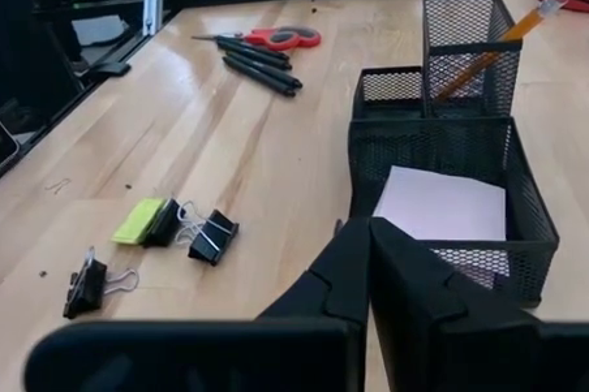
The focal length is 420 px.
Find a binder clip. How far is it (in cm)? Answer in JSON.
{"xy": [219, 229], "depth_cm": 28.3}
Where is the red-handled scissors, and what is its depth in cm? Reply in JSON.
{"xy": [279, 38], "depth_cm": 52.5}
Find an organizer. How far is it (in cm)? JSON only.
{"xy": [468, 147], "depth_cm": 27.8}
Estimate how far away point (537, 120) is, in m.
0.349
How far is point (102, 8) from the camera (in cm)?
72.4
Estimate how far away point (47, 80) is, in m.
1.675
